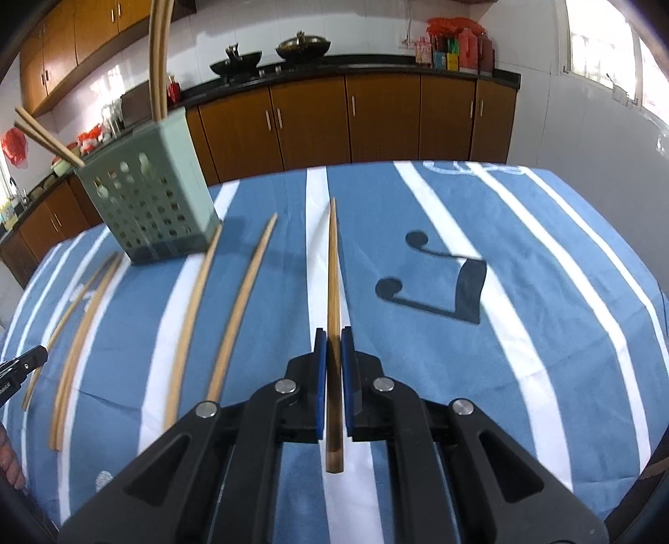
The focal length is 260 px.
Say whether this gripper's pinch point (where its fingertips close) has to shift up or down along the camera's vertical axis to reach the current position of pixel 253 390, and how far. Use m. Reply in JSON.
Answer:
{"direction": "down", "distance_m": 0.037}

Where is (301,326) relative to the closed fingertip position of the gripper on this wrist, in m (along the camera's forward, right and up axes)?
(0.048, -0.024, -0.001)

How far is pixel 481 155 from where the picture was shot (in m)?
1.386

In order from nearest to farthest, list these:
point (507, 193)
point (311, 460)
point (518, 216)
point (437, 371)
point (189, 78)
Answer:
1. point (311, 460)
2. point (437, 371)
3. point (518, 216)
4. point (507, 193)
5. point (189, 78)

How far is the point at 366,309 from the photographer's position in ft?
0.596

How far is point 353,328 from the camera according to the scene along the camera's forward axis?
0.565 ft

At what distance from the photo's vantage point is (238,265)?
0.226 meters

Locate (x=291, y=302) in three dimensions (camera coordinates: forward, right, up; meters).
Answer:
(0.192, -0.032, -0.022)

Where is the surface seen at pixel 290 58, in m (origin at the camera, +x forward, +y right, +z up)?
(1.069, -0.244, 1.214)

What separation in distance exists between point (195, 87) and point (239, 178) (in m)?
0.864

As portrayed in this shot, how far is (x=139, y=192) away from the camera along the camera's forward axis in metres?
0.184

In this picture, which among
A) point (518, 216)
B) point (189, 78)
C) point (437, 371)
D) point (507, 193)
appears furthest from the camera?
point (189, 78)

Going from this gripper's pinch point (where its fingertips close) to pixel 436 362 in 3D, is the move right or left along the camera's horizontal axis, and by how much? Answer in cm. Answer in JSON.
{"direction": "right", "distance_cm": 6.4}

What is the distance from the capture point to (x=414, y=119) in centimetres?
120.1

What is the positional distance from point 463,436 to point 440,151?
164.6 cm

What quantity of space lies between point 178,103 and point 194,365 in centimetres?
164.3

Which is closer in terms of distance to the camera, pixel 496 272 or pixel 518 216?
pixel 496 272

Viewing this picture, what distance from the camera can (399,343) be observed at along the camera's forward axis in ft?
0.526

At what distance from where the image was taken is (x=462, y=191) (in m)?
0.298

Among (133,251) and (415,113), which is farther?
(415,113)

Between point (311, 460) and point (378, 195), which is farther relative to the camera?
point (378, 195)

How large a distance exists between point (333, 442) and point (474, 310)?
140 millimetres

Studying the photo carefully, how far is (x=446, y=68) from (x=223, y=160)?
5.237 feet

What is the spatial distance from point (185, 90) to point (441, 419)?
2.061 meters

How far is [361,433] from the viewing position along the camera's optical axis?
2.45 inches

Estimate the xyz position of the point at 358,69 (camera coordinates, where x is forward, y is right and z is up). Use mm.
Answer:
(980, 126, 1012)

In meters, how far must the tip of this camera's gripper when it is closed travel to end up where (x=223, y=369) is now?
0.083
